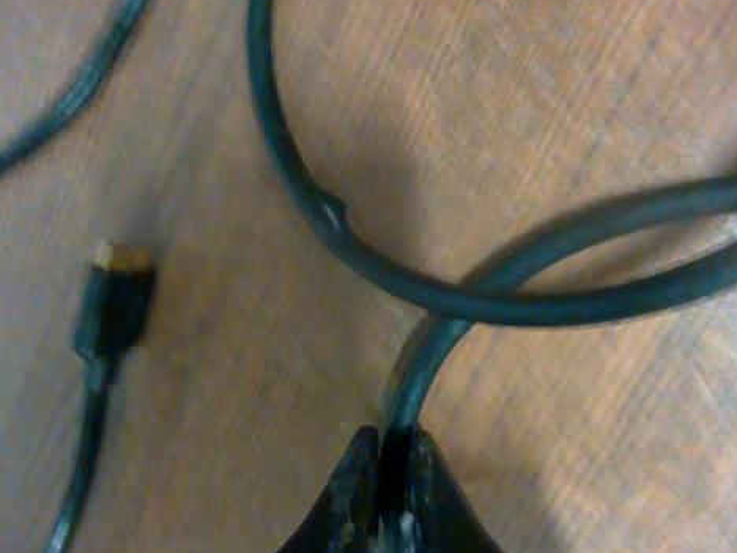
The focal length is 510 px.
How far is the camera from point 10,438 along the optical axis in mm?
156

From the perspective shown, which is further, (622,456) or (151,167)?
(151,167)

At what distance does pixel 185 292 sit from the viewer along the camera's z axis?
4.90 inches

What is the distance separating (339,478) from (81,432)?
0.332 ft

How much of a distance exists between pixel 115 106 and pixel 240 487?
0.326ft

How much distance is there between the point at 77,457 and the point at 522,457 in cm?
12.0

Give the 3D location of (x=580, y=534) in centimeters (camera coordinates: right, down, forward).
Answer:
(3.7, 4.5, 8.6)

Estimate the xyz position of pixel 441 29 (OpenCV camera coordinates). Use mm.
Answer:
(14, -46, 95)

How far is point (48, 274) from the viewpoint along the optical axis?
147 millimetres

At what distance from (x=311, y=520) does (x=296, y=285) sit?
56 mm

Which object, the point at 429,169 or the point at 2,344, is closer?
the point at 429,169

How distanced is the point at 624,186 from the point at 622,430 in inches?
1.60

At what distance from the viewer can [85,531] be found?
5.60 inches

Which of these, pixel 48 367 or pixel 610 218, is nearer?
pixel 610 218

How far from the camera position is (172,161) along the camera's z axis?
0.125 m

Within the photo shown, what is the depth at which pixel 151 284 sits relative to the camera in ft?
0.421

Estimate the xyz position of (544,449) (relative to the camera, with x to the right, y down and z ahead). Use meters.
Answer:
(0.031, 0.031, 0.088)

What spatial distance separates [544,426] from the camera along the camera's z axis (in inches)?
3.48

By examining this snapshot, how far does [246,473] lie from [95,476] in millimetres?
51

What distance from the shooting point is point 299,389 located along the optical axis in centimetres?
11.1

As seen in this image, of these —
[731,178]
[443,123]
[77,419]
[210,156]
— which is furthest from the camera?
[77,419]

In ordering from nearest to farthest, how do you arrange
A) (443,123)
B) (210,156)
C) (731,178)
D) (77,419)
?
(731,178) < (443,123) < (210,156) < (77,419)

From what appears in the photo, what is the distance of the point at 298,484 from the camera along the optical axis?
0.365ft
